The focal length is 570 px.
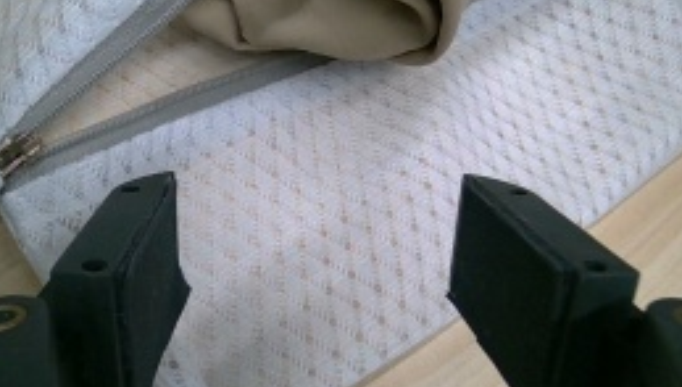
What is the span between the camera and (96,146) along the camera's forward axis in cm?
13.3

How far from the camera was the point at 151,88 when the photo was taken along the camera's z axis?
14.7 centimetres

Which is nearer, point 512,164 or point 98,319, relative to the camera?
point 98,319

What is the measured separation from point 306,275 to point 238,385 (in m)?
0.03

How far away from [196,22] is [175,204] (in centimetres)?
6.8

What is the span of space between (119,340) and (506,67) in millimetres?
150

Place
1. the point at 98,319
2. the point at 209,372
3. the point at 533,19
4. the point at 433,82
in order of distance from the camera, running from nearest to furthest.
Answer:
the point at 98,319
the point at 209,372
the point at 433,82
the point at 533,19

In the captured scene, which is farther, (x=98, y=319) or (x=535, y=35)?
(x=535, y=35)

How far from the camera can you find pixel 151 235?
0.08m

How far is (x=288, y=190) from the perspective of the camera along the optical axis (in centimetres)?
14.7

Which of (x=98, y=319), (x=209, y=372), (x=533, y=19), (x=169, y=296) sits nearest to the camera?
(x=98, y=319)

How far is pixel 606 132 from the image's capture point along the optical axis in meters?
0.18

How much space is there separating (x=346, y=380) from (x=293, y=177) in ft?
0.17

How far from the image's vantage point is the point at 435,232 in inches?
6.05

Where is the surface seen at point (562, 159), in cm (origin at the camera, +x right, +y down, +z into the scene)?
(6.4, -1.0, 17.5)

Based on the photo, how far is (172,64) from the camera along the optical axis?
151 millimetres

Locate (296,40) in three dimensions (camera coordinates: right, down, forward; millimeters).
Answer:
(-12, -39, 146)

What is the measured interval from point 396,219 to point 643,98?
0.10 metres

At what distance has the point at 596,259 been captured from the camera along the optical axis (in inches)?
3.08

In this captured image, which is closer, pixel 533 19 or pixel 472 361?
pixel 472 361

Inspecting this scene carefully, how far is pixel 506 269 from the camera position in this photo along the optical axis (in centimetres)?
8.9

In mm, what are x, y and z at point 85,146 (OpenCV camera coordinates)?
(-61, -11, 131)

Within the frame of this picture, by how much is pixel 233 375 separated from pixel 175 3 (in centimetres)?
8.6
